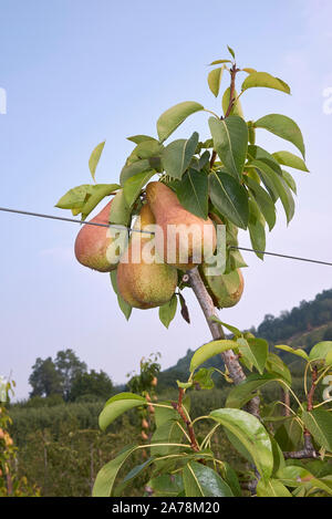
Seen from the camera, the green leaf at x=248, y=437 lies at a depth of 0.715 m.
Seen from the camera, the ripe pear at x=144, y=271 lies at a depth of 0.822 m.
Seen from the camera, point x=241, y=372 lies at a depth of 0.852 m.
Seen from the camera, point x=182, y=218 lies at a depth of 0.795 m.
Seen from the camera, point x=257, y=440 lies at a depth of 0.713 m.
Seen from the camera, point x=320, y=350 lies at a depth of 0.862 m.
